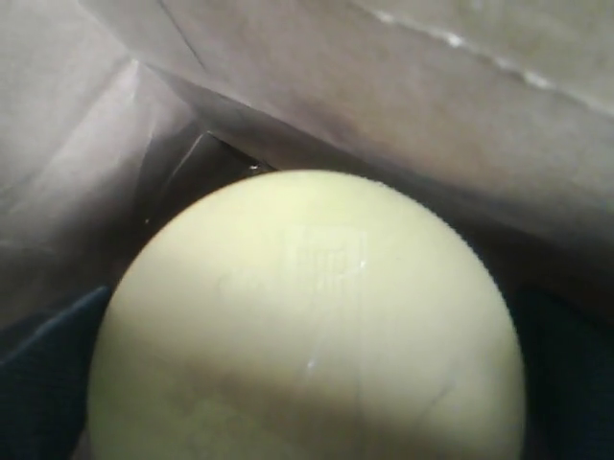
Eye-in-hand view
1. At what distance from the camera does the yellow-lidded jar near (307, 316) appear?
3.0 inches.
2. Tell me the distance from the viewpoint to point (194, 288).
3.2 inches.
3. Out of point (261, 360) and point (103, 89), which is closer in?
Point (261, 360).
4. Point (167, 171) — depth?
7.4 inches.
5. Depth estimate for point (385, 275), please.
3.2 inches.
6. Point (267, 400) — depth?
2.9 inches.
